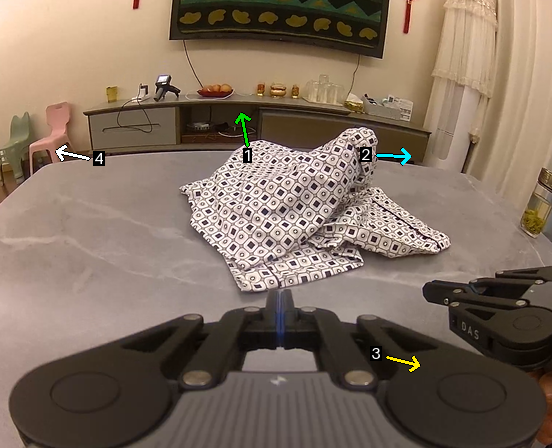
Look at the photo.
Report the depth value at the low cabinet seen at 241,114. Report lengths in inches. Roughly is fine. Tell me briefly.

Maybe 63 inches.

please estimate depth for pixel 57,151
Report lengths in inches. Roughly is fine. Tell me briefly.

I'd say 53 inches.

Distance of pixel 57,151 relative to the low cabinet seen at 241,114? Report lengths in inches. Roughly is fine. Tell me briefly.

It comes to 51 inches.

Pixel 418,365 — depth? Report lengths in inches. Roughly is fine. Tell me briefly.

2 inches or so.

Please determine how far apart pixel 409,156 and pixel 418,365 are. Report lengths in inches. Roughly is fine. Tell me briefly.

Just about 76 inches.

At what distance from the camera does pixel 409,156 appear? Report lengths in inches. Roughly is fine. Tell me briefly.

About 67 inches.

